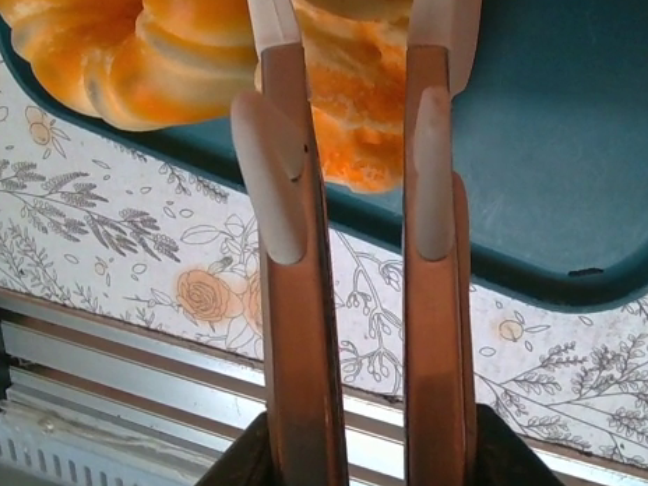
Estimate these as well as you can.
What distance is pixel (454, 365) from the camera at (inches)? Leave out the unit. 3.0
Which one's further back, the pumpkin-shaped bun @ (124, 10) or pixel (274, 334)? pumpkin-shaped bun @ (124, 10)
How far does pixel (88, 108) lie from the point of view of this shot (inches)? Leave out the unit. 7.0
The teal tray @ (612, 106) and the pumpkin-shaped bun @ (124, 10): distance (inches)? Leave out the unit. 6.1
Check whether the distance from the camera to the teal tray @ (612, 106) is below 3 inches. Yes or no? no
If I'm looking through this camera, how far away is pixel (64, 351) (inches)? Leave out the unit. 11.7
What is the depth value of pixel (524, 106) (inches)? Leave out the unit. 6.8
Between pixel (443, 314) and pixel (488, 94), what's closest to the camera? pixel (443, 314)
